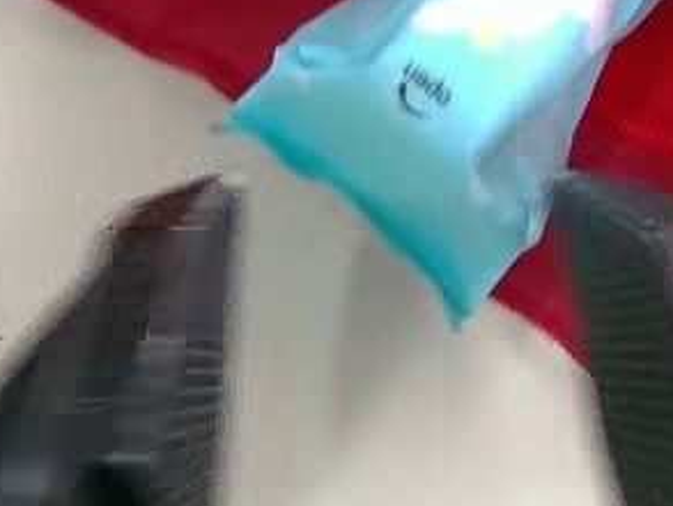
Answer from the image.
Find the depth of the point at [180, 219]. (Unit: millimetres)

Roughly 82 millimetres

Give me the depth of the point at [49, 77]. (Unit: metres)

Roughly 0.148 metres

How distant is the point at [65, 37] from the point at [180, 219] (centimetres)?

Roughly 8.3 centimetres

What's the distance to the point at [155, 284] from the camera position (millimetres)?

Roughly 72 millimetres

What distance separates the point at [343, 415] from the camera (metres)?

Roughly 0.134 metres

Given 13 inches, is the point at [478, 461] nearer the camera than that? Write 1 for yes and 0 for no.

1

